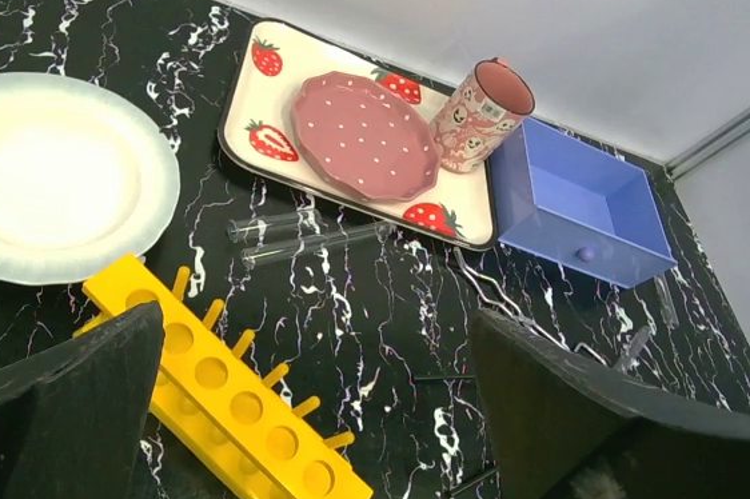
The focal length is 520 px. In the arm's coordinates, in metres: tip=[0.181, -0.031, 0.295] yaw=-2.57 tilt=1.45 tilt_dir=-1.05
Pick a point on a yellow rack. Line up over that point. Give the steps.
Yellow rack: at (230, 414)
Where the gripper would land: (166, 478)
Gap right in the picture ≈ 0.021 m
Gap up in the picture ≈ 0.026 m
Picture right, in the arm's axes = (cos(yaw), sin(yaw)) = (cos(-2.57), sin(-2.57)) = (-0.841, -0.541)
Picture up, in the arm's axes = (-sin(yaw), cos(yaw)) = (0.541, -0.841)
Move = gap right × picture right + gap up × picture up = 0.021 × (-0.841, -0.541) + 0.026 × (0.541, -0.841) = (-0.004, -0.033) m
New position = tip + move = (0.181, -0.031) + (-0.004, -0.033) = (0.177, -0.064) m
Length of the move = √((-0.004)² + (-0.033)²) = 0.033 m
Lined up before moving (within 0.02 m)? 0.033 ≥ 0.02, so no
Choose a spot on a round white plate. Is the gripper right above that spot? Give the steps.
Round white plate: at (30, 174)
Where the gripper would land: (166, 478)
Gap right in the picture ≈ -0.155 m
Gap up in the picture ≈ 0.225 m
Picture right, in the arm's axes = (cos(yaw), sin(yaw)) = (cos(-2.57), sin(-2.57)) = (-0.841, -0.541)
Picture up, in the arm's axes = (-sin(yaw), cos(yaw)) = (0.541, -0.841)
Move = gap right × picture right + gap up × picture up = -0.155 × (-0.841, -0.541) + 0.225 × (0.541, -0.841) = (0.252, -0.105) m
New position = tip + move = (0.181, -0.031) + (0.252, -0.105) = (0.433, -0.136) m
Length of the move = √(0.252² + (-0.105)²) = 0.273 m
Lined up (within 0.02 m)? 0.273 ≥ 0.02, so no
